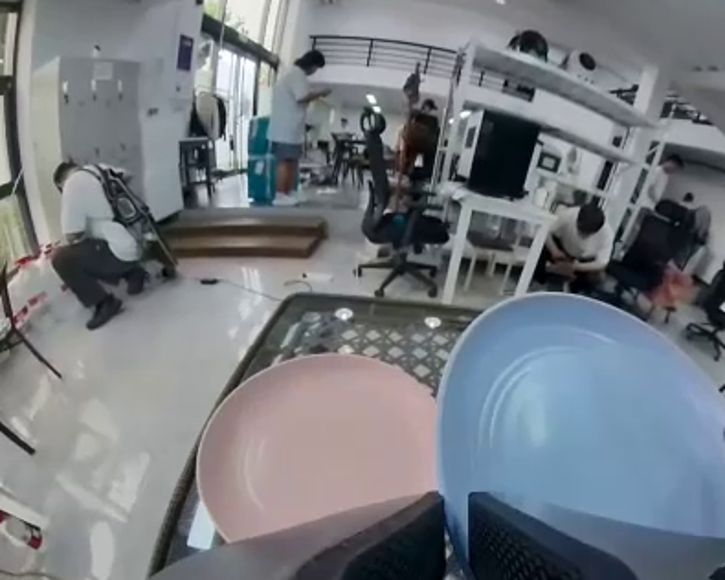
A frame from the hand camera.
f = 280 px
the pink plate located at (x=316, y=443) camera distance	10.9 inches
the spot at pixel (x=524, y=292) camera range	63.8 inches
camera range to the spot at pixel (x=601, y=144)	69.8 inches
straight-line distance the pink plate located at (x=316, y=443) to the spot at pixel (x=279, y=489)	2.4 inches
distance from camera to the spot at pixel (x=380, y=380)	12.9 inches
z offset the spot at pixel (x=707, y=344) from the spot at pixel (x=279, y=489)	50.8 inches
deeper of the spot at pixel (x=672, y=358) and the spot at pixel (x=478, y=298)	the spot at pixel (x=478, y=298)
